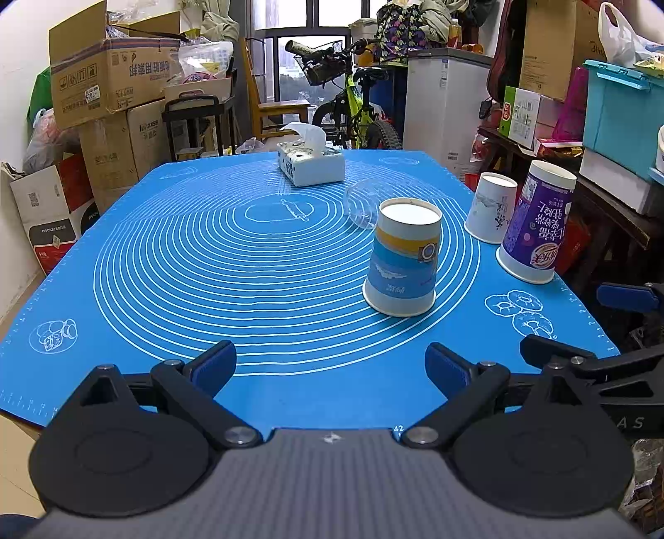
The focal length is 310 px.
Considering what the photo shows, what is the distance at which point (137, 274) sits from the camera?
0.308 m

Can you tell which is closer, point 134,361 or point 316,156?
point 134,361

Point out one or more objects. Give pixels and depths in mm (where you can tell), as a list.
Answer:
- bicycle (353, 111)
- clear glass cup (360, 202)
- tall purple cup (535, 223): 272 mm
- small white cup (489, 207): 347 mm
- blue mat (208, 265): 324 mm
- tissue box (309, 163): 482 mm

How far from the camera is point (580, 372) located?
7.7 cm

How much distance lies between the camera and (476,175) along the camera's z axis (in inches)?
44.47

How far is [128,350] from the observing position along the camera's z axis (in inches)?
8.70

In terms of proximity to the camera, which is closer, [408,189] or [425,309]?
[425,309]

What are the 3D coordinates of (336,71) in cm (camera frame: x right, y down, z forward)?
(2.0, -102.5, 135.1)

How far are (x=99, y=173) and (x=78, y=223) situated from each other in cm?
20.7

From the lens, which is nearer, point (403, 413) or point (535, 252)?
point (403, 413)

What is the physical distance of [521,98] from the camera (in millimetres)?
843

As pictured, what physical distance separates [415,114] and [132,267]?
179.8 centimetres

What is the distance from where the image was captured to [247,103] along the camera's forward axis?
1.818 m

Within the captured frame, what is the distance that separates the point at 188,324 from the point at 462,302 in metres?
0.252

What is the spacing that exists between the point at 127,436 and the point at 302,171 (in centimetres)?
47.8

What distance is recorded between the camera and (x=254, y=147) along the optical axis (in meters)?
1.722

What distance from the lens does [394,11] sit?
1521 millimetres

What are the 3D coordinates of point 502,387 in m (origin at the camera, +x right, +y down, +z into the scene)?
(0.051, 0.035, 0.079)
